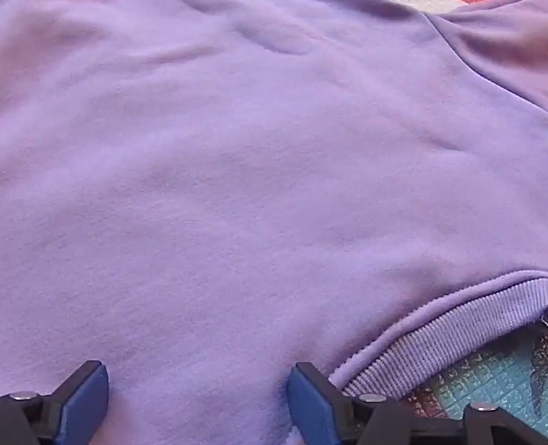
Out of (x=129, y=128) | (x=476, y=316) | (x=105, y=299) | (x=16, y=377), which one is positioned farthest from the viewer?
(x=129, y=128)

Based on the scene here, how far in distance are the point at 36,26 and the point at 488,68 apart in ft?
0.918

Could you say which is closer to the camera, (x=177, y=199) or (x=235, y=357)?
(x=235, y=357)

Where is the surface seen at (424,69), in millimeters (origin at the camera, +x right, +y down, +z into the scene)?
(95, -94, 297)

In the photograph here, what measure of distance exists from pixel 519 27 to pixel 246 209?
0.851ft

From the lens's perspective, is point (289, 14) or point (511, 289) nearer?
point (511, 289)

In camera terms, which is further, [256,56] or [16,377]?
[256,56]

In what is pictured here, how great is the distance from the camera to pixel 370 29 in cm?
31.8

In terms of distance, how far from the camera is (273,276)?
7.41 inches

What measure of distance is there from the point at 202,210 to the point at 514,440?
14.9 centimetres

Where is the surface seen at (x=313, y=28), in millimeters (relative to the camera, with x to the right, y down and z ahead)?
(28, -123, 305)

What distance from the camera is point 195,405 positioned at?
152 mm

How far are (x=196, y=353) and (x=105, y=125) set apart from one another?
0.388ft

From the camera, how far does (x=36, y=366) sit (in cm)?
14.9

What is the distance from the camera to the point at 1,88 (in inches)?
8.76

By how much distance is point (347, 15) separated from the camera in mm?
326

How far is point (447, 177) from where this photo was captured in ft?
0.789

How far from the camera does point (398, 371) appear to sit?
172mm

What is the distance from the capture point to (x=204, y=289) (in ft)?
0.591

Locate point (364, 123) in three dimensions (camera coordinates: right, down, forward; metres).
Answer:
(0.046, -0.050, 0.252)

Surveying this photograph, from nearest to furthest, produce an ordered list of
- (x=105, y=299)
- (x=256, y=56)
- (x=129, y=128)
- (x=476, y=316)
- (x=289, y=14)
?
(x=105, y=299) → (x=476, y=316) → (x=129, y=128) → (x=256, y=56) → (x=289, y=14)

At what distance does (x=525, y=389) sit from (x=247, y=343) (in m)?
0.120

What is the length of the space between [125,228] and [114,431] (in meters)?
0.079
